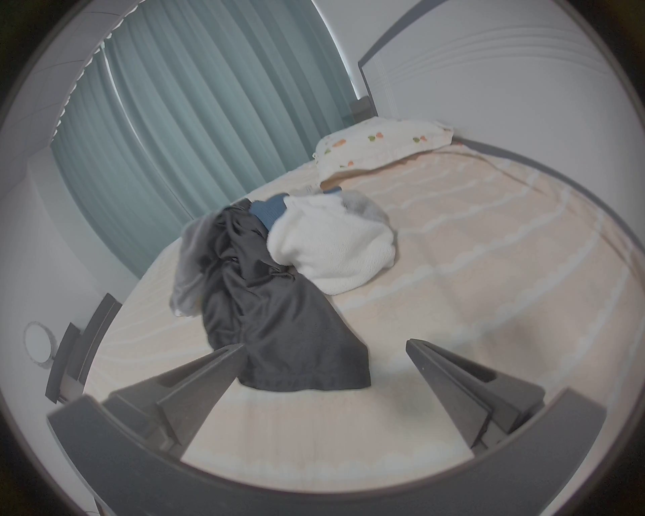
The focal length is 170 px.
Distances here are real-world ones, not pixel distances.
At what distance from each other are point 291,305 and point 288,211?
0.377ft

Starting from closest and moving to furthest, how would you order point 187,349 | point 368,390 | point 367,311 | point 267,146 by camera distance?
point 368,390 < point 367,311 < point 187,349 < point 267,146

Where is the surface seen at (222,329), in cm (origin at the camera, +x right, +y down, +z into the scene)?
(-14.0, 10.1, 21.4)

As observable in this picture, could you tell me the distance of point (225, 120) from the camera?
96.5cm

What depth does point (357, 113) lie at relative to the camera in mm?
908

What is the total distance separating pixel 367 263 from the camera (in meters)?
0.19

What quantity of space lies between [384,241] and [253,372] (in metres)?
0.21

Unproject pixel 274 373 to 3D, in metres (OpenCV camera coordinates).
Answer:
(-0.046, 0.113, 0.149)

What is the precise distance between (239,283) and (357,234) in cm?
18.4

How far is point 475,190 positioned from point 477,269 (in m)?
0.19

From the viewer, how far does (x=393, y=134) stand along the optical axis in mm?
407

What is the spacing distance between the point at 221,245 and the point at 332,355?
29.5cm

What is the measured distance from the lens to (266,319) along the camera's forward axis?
0.20m

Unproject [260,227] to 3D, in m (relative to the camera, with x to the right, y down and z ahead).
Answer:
(-0.102, -0.051, 0.279)

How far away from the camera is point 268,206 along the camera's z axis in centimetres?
28.8

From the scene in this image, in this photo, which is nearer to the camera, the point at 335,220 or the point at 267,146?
the point at 335,220

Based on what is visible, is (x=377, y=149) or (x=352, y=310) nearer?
(x=352, y=310)

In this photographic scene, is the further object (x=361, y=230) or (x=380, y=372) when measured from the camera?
(x=361, y=230)

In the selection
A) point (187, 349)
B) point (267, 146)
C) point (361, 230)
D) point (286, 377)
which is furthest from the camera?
point (267, 146)

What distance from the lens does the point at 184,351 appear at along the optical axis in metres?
0.23

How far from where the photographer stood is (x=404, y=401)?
0.332ft

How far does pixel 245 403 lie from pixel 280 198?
0.29 m

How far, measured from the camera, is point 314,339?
16.2cm
